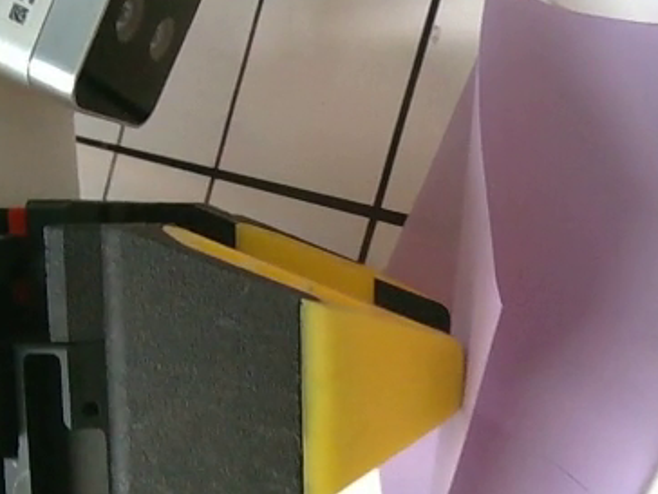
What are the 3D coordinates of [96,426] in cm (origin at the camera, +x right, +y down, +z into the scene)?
(-4.0, 3.1, 12.5)

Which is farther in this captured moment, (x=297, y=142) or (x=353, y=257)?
(x=297, y=142)

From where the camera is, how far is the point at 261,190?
0.269m

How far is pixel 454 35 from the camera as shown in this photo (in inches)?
8.29

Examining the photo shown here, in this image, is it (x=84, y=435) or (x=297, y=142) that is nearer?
(x=84, y=435)

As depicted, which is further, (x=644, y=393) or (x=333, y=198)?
(x=333, y=198)

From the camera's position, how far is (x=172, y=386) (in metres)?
0.119

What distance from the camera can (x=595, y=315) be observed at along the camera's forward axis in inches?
6.22

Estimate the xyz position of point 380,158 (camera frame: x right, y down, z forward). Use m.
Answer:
(0.016, -0.027, 0.224)

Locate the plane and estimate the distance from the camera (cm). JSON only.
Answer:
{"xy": [620, 257], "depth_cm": 15.7}

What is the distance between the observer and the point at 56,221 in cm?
14.6

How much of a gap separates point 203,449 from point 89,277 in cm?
3.5

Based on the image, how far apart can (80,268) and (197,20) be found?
0.235 meters

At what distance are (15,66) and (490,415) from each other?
12.9 centimetres

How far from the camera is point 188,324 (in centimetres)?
11.8

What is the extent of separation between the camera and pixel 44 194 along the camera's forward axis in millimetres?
165

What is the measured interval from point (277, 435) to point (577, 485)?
7.6cm

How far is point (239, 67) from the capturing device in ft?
0.979
